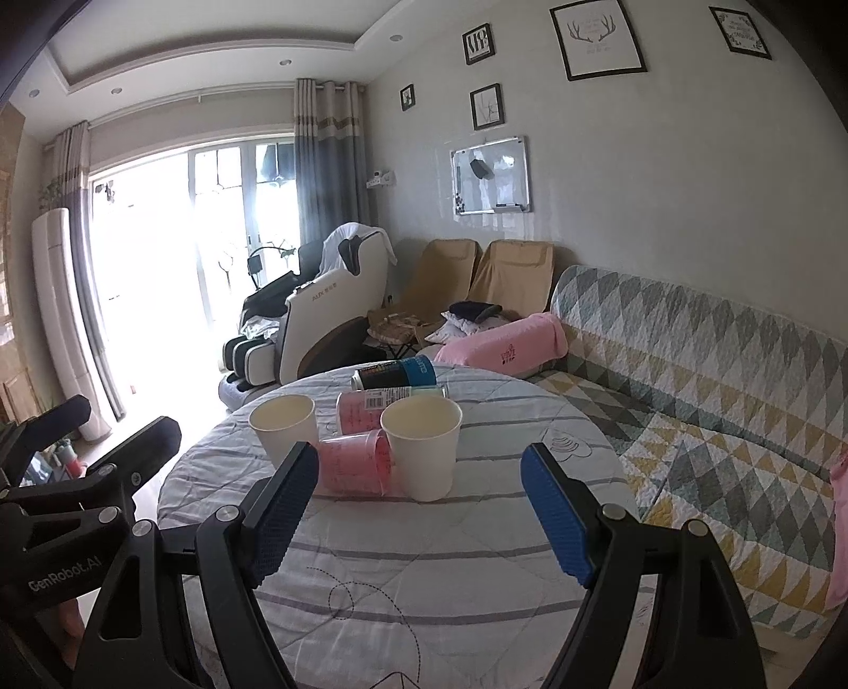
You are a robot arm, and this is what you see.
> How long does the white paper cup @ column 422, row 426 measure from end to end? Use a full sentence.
The overall length of the white paper cup @ column 422, row 426 works out to 9.6cm.
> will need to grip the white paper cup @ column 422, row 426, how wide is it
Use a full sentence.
From the image, the width of the white paper cup @ column 422, row 426 is estimated at 5.8cm.
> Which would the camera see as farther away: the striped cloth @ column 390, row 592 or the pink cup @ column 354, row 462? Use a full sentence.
Of the two, the striped cloth @ column 390, row 592 and the pink cup @ column 354, row 462, the farther is the pink cup.
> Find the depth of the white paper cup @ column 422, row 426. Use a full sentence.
From the viewpoint of this photo, the white paper cup @ column 422, row 426 is 30.5cm away.
